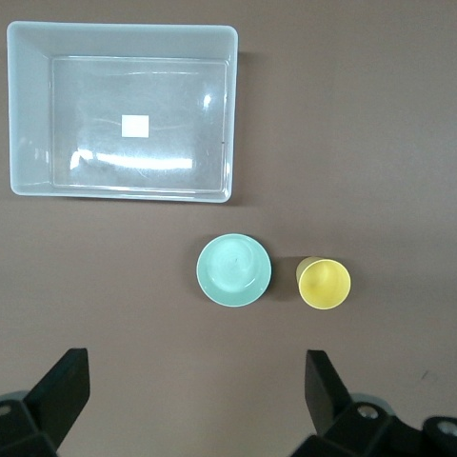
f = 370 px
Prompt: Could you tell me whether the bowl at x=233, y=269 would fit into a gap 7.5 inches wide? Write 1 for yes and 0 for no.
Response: 1

